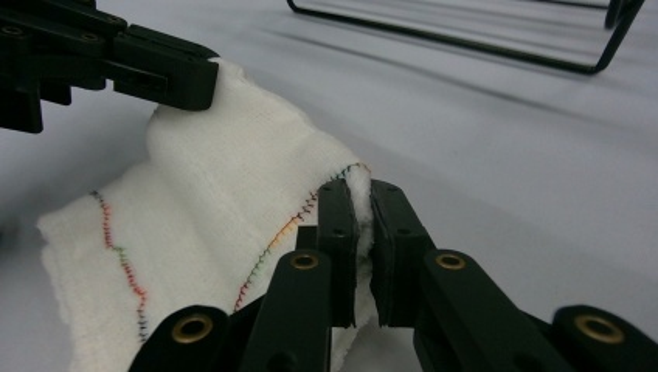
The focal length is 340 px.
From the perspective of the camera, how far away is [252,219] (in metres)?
0.12

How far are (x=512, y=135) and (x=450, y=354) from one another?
0.380ft

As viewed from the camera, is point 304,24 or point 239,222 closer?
point 239,222

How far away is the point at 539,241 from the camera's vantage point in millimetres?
123

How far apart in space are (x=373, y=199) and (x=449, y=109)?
0.310ft

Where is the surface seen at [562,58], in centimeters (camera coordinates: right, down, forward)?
(11.5, -6.3, 16.4)

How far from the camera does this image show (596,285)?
11.1 cm

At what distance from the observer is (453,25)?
19.8 cm

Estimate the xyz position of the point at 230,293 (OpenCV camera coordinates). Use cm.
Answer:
(-3.5, 3.9, 12.1)

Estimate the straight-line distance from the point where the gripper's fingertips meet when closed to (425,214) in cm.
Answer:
4.3

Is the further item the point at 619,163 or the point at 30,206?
the point at 30,206

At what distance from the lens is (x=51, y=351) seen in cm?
15.2

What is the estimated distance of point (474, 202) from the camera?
0.451ft

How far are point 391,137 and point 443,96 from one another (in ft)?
0.11

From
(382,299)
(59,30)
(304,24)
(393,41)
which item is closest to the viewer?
(382,299)

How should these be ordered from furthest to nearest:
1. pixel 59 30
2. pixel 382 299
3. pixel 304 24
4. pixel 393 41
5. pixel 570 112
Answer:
pixel 304 24 > pixel 393 41 > pixel 570 112 > pixel 59 30 > pixel 382 299

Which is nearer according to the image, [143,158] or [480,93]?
[480,93]

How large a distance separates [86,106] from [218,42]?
0.12 m

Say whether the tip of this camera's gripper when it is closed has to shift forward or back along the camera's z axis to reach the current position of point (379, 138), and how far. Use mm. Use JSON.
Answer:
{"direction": "forward", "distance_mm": 56}

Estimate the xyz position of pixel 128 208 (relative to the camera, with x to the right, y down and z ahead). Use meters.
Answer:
(-0.111, 0.013, 0.186)

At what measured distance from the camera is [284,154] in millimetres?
129

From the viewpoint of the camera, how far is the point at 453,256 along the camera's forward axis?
0.07 metres

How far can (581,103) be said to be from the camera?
14.8 centimetres

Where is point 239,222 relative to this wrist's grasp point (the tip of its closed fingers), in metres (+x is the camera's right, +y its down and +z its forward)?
(-0.042, 0.007, 0.015)

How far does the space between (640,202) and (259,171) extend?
140 millimetres

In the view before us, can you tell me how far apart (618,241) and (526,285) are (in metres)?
0.04

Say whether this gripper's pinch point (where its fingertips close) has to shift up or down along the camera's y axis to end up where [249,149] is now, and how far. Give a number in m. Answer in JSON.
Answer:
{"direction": "up", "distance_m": 0.022}
